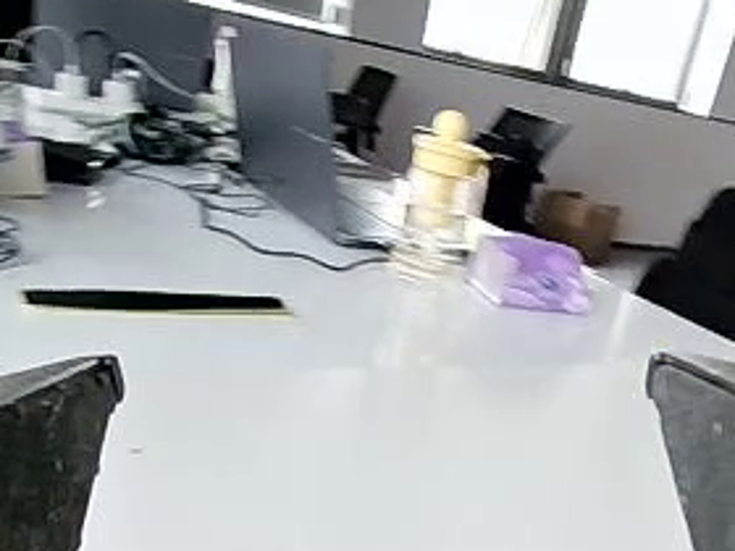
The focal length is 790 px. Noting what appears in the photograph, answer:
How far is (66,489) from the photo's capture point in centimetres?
8.4

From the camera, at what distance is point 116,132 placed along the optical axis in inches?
45.57

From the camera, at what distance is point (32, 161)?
86.5 cm

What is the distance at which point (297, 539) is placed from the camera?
0.395m

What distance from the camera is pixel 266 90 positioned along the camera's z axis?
3.389 feet

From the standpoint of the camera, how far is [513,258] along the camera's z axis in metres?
0.882

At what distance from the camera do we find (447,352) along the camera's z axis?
27.68 inches

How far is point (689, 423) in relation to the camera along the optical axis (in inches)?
3.44

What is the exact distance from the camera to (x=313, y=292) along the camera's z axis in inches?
30.63

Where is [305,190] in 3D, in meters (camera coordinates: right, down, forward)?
(-0.077, -0.105, 1.000)
